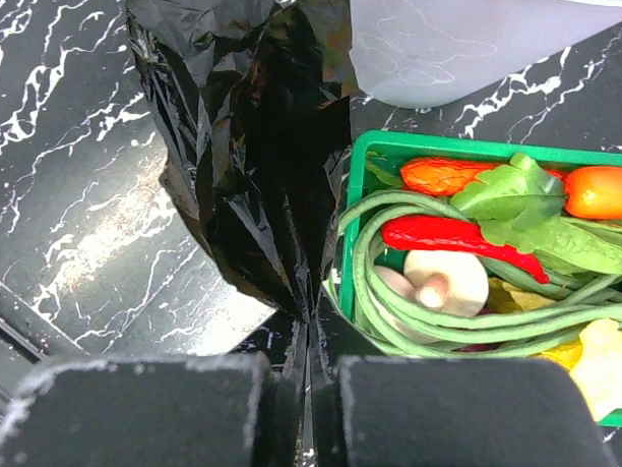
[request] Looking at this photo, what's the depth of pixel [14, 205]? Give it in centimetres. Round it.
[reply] ~39 centimetres.
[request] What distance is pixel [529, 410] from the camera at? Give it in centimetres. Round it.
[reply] ~3 centimetres.
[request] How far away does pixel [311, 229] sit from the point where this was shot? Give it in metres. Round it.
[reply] ~0.11 metres.
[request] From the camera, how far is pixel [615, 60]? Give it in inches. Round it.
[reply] ~16 inches.
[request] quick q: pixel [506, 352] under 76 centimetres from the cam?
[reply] Yes.
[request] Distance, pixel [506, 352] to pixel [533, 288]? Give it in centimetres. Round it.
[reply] ~9 centimetres.
